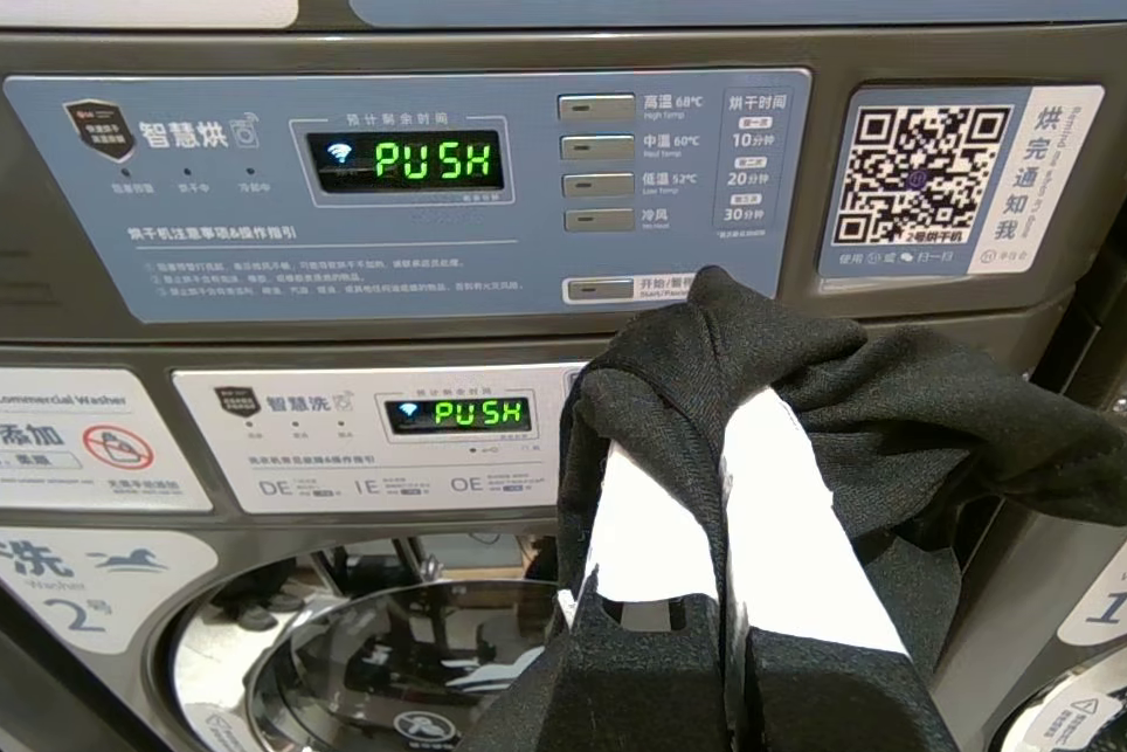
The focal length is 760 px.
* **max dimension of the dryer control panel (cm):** 27.4
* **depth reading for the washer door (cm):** 59.5
